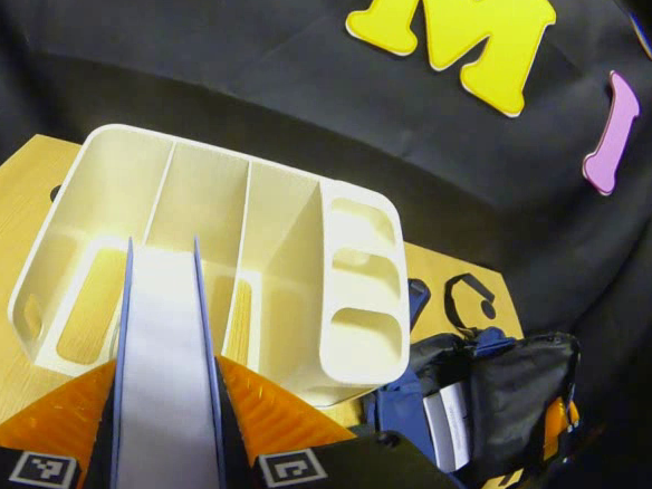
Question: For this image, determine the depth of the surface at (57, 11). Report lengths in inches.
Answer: 11.7 inches

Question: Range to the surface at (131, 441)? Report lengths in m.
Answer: 0.082 metres

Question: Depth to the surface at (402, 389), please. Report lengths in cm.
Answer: 42.8 centimetres

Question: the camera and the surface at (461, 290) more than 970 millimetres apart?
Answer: No

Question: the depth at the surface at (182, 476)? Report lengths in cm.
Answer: 7.8 centimetres

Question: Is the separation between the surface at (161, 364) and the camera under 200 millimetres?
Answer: Yes

